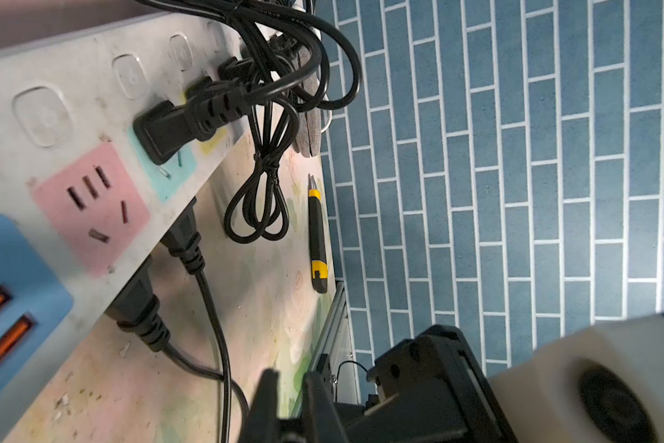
(1) To move the black plug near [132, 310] to the centre of the picture, should it be slid left or right?
A. left
B. right
Solution: B.
(2) First claim: the black plug is not nearer the camera than the white power strip. Second claim: the white power strip is not nearer the camera than the black plug. Which is mistaken, the second claim or the first claim?
A. the second claim
B. the first claim
Solution: A.
(3) If objects in the photo were listed from top to bottom, which of the white power strip or the black plug would come later?
A. the black plug
B. the white power strip
Solution: A.
